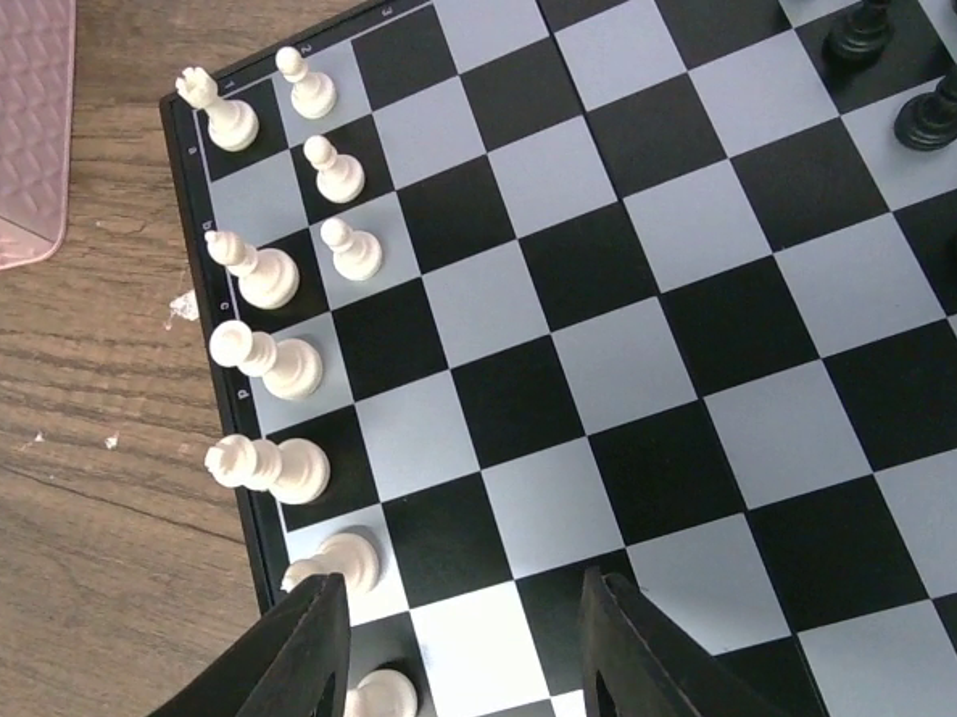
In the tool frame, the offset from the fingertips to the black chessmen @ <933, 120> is 4.8 inches right, 2.6 inches up and 4.2 inches forward.
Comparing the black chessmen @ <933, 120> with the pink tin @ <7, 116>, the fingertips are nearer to the black chessmen.
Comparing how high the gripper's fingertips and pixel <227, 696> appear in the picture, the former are higher.
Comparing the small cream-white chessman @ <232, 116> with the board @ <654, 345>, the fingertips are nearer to the board.
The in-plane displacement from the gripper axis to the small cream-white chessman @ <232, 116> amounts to 3.1 inches left and 2.5 inches up.
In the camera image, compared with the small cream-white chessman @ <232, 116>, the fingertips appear lower.
